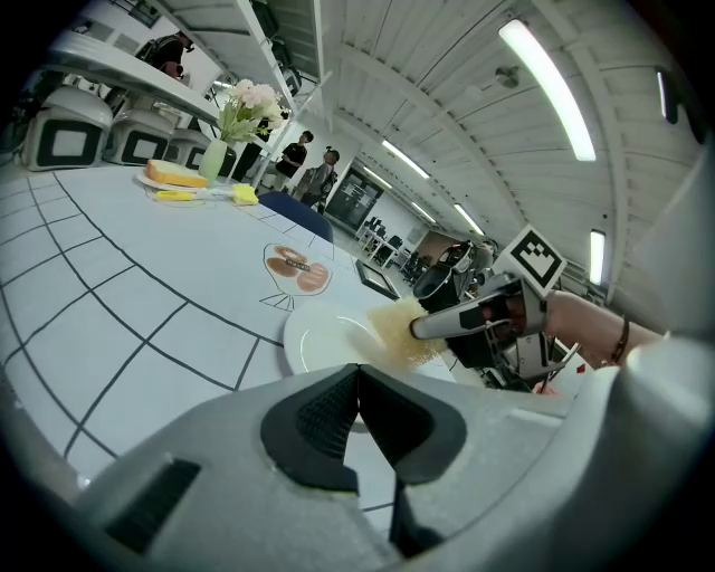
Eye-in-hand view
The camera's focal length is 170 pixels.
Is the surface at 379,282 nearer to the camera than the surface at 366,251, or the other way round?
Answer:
surface at 379,282
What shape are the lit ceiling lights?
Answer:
They are long, narrow strips.
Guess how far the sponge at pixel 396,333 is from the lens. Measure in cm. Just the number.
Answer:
19
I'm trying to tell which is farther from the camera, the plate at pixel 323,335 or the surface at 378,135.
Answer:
surface at 378,135
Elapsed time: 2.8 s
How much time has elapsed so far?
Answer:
2.8 s
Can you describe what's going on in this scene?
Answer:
A gripper holds a pale yellow, spongy-looking item against a white plate on a white table, with a person's arm visible behind it. Flowers and a few other items sit at the far end of the table. Several people stand in the background of a large room with long ceiling lights.
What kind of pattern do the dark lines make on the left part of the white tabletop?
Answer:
A grid of squares
